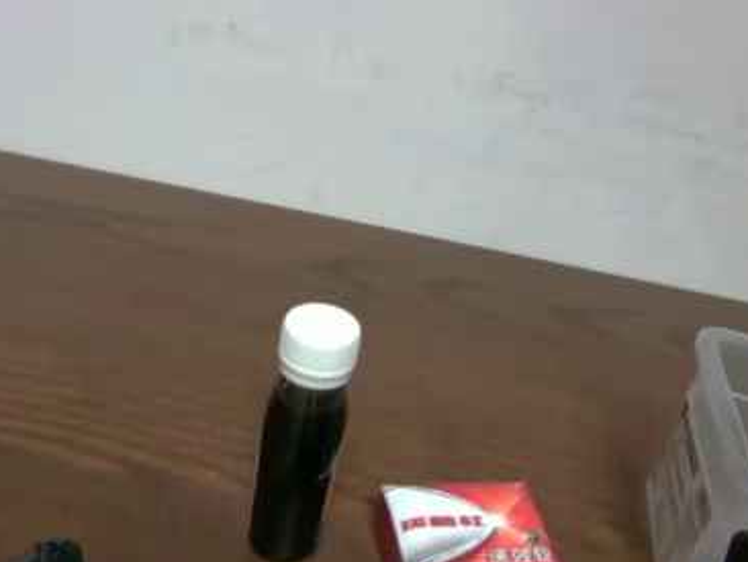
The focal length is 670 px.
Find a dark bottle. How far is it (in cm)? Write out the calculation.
Position in the image: (305, 424)
Opposite edges: (265, 426), (339, 441)
Span in pixels = √((339 − 265)² + (441 − 426)²) = 76 px
Actual span ≈ 2.9 cm
Distance = focal length × actual span / span in pixels = 670 × 2.9 / 76 = 25.6 cm
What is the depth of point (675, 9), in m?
0.494
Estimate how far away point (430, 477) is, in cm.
35.3
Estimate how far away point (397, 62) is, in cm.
53.1
